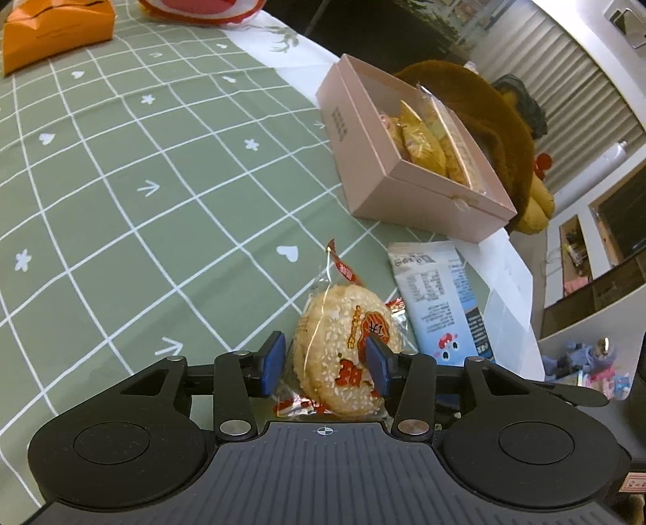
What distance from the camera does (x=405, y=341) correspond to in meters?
0.211

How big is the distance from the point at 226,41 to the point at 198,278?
0.356 meters

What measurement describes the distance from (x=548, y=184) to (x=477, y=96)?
4080 mm

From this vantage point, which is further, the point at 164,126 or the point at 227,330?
the point at 164,126

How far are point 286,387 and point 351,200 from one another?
163 millimetres

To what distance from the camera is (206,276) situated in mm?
166

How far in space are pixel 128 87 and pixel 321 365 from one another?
28.8 cm

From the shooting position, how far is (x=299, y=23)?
1.705 metres

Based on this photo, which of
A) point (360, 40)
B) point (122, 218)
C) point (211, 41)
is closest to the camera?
point (122, 218)

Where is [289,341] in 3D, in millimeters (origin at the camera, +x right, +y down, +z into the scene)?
(-20, 43, 171)

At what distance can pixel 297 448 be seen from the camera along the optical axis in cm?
5.5

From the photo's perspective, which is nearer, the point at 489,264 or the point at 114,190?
the point at 114,190

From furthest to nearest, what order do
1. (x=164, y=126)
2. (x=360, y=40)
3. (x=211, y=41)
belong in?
(x=360, y=40) > (x=211, y=41) > (x=164, y=126)

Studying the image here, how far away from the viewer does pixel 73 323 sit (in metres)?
0.115

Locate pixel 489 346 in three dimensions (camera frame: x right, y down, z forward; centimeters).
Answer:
(14.7, 7.0, 23.2)

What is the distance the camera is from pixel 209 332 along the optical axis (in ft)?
0.499

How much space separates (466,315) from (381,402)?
13.3 cm

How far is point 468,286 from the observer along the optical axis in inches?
9.87

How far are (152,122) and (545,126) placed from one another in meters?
2.558

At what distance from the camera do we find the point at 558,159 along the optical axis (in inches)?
124.28

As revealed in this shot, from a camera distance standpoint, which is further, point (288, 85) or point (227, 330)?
point (288, 85)

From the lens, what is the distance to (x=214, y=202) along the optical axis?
0.193 m

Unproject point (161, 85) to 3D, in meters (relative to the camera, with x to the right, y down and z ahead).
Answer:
(-0.156, -0.174, 0.221)
